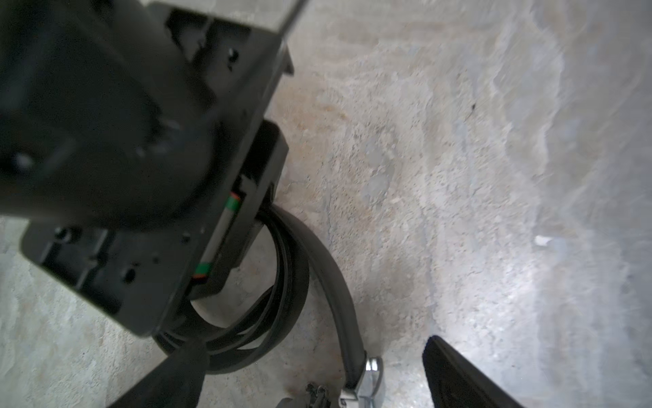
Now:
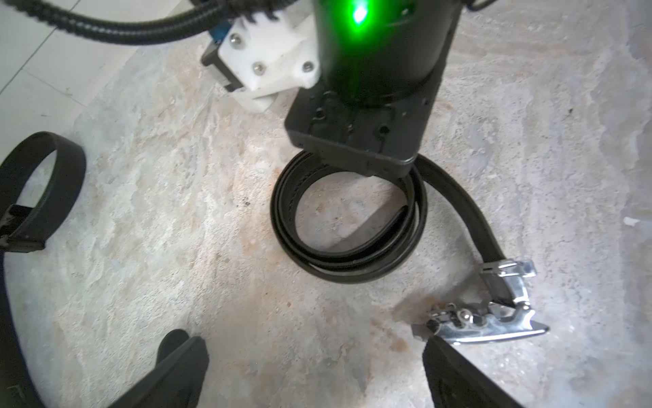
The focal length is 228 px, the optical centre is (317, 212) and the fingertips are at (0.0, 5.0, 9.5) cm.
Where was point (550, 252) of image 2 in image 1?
[460, 288]
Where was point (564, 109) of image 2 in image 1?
[466, 105]
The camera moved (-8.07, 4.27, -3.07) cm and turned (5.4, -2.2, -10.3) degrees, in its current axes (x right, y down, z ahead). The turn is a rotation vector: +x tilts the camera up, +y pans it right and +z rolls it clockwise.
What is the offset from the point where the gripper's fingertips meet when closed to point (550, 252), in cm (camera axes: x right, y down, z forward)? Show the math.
Match in image 1: (460, 288)
Lens distortion: small
Corrected for the turn = (460, 288) rotated by (-5.4, 2.2, 10.3) degrees = (460, 342)
Parallax in x = 460 − 550 = -90 px
Pixels from centre = 460 − 317 = 143 px
Depth = (focal length × move right − pixels from centre × move ahead) ÷ parallax = (228 × (-8.07) − 143 × (-3.07)) ÷ (-90) = (-1839.96 − (-439.01)) ÷ (-90) = -1400.95 ÷ (-90) = 15.6 cm
Right of the camera ≈ 16.0 cm
Down from the camera ≈ 2.5 cm
From the fingertips = (right, down, depth) − fingertips = (16.0, 2.5, 15.6) − (0.0, 5.0, 9.5) = (16.0, -2.5, 6.1) cm
Between the fingers? no
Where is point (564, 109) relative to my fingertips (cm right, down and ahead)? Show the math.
Match in image 1: (466, 105)
Lens distortion: small
Corrected for the turn = (466, 105) rotated by (-5.4, 2.2, 10.3) degrees = (488, 156)
Parallax in x = 488 − 564 = -76 px
Pixels from centre = 488 − 317 = 171 px
Depth = (focal length × move right − pixels from centre × move ahead) ÷ parallax = (228 × (-8.07) − 171 × (-3.07)) ÷ (-76) = (-1839.96 − (-524.97)) ÷ (-76) = -1314.99 ÷ (-76) = 17.3 cm
Right of the camera ≈ 18.8 cm
Down from the camera ≈ -7.4 cm
From the fingertips = (right, down, depth) − fingertips = (18.8, -7.4, 17.3) − (0.0, 5.0, 9.5) = (18.8, -12.4, 7.8) cm
Between the fingers? no
